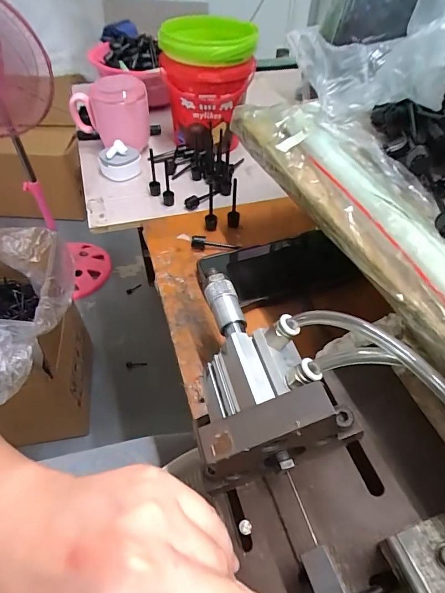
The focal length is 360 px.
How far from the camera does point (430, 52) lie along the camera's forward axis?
0.782ft

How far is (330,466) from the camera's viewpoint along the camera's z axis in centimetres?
22.9

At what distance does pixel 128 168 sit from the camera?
50.8 cm

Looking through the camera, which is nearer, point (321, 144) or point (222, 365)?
point (222, 365)

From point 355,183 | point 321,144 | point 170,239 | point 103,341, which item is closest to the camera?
point 355,183

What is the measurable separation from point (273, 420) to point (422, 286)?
0.107 m

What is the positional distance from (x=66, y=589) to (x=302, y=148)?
12.19 inches

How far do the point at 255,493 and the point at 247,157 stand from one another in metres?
0.465

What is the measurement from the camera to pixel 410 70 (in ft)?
0.838

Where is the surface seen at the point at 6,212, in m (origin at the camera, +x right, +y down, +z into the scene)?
(-0.939, -0.368, 1.581)

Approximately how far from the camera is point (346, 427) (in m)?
0.219

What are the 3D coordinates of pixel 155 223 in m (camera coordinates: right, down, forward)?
(-0.084, -0.092, 0.457)

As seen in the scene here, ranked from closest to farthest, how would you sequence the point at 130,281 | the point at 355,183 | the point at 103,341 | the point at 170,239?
the point at 355,183
the point at 170,239
the point at 103,341
the point at 130,281

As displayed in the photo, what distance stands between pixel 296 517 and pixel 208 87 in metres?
0.490

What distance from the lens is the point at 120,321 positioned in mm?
1225

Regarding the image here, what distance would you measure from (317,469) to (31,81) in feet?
3.557

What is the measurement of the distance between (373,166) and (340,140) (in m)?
0.034

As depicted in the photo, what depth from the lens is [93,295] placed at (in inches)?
50.81

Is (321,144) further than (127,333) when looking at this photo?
No

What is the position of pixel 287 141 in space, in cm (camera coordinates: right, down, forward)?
(5.5, -13.1, 30.6)

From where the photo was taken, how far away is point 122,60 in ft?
2.064

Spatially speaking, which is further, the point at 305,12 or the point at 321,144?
the point at 305,12

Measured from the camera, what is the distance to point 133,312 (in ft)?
4.099
